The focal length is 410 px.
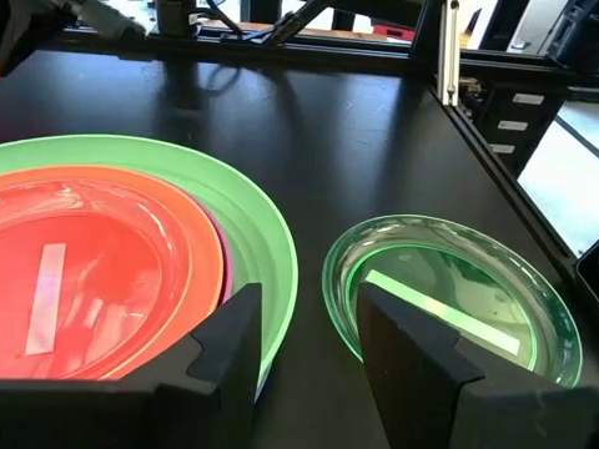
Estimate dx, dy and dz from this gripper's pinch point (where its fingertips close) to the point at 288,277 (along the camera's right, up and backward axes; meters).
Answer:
(-0.008, -0.009, -0.110)

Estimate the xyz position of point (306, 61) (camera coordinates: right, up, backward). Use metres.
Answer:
(0.009, 0.232, -0.578)

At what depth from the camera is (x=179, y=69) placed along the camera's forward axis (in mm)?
513

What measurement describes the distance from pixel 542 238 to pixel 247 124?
0.955 ft

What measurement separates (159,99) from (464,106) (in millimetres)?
444

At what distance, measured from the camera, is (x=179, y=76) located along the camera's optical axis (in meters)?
0.497

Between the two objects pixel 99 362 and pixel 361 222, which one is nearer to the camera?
pixel 99 362

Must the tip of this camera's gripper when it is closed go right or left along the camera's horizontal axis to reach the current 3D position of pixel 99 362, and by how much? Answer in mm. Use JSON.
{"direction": "left", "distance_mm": 93}

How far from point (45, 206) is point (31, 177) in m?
0.027

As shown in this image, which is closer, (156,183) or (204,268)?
(204,268)

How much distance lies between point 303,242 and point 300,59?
1.203 ft

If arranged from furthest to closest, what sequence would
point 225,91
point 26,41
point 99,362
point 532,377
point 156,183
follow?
point 225,91 → point 26,41 → point 156,183 → point 99,362 → point 532,377

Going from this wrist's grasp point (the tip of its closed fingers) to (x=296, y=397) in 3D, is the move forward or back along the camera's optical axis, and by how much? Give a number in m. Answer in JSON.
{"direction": "forward", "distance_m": 0.105}

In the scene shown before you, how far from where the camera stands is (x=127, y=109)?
0.419m

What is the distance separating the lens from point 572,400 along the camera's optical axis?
0.136 feet

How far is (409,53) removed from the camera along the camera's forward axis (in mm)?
598

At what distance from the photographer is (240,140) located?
1.317 ft

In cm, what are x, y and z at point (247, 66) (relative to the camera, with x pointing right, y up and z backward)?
(-7.1, 21.4, -54.4)

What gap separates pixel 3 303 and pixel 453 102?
0.520 m

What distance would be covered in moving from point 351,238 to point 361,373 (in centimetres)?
10.1

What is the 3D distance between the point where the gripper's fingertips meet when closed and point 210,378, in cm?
5.5

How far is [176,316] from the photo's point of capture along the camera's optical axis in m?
0.194

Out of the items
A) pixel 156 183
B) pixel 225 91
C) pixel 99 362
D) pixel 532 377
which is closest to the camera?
pixel 532 377

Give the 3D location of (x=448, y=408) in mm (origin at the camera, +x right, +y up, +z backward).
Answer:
(23, -28, -63)

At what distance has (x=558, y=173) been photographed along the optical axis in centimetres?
187.6

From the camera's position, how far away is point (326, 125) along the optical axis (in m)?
0.449

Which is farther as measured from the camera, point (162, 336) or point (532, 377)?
point (162, 336)
